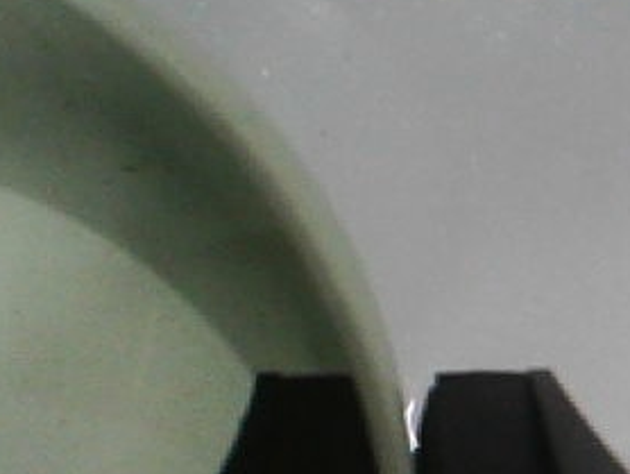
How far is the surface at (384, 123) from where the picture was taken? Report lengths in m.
About 0.162 metres
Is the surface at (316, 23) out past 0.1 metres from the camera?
Yes
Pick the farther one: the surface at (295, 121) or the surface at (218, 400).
The surface at (295, 121)
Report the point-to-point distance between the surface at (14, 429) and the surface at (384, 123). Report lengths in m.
About 0.065 metres
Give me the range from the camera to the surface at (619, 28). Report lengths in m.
About 0.156 metres
